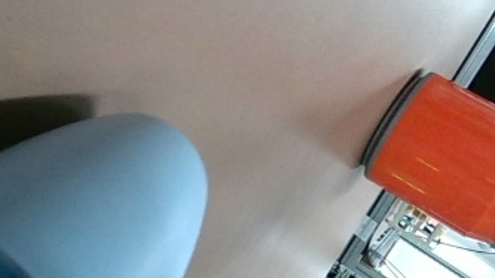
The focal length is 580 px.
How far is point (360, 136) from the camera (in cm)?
69.5
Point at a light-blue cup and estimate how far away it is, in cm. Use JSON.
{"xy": [63, 235], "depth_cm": 12.2}
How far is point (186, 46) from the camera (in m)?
0.24
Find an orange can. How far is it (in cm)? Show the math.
Position in the image: (446, 149)
Opposite edges: (428, 213), (492, 103)
Size in the image = sqrt((492 - 428)^2 + (213 - 103)^2) = 127 px
Physical size: about 16.1 cm
Depth = focal length * physical size / size in the image = 580 * 16.1 / 127 = 73.5 cm
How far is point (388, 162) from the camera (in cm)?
75.4
